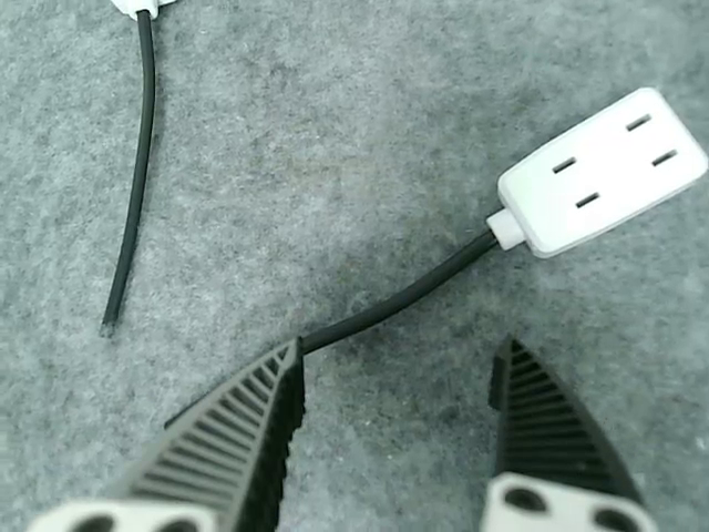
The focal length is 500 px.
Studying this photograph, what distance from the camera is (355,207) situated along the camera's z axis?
0.158 m

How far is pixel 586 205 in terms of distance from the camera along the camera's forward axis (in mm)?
134

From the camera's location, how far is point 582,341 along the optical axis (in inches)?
5.79

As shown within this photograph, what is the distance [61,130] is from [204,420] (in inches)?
5.24

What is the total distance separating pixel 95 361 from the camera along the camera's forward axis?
0.170 m

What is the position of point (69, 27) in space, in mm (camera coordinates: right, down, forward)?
(-97, -83, 179)

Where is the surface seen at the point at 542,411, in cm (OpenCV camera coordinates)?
(3.6, 2.7, 9.3)

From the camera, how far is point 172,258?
166 millimetres

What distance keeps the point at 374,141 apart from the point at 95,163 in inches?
3.79

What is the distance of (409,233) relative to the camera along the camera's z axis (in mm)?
156

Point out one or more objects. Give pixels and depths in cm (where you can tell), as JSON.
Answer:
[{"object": "white outlet socket", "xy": [603, 165], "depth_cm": 13.4}, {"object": "round black cord", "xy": [399, 302]}]

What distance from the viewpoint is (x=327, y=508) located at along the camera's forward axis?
0.508ft

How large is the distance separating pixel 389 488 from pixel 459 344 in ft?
0.160

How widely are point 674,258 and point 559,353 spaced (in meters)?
0.042

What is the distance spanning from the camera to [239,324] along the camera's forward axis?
0.163 m
